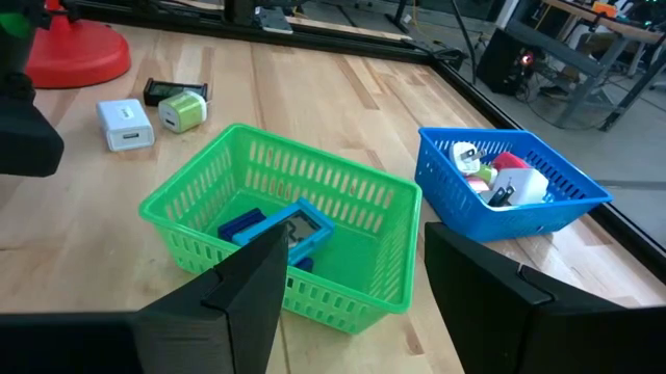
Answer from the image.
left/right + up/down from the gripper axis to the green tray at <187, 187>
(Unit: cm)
Left 10.5 centimeters and down 2.5 centimeters

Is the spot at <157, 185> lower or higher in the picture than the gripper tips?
Higher

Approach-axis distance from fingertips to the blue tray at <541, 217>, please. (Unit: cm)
~17.0 centimeters

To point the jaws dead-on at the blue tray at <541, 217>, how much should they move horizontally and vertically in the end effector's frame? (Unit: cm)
Right 17.2 centimeters and down 7.6 centimeters

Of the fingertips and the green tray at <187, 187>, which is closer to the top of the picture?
The green tray at <187, 187>

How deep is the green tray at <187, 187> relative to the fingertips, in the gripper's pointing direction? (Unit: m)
~0.111 meters

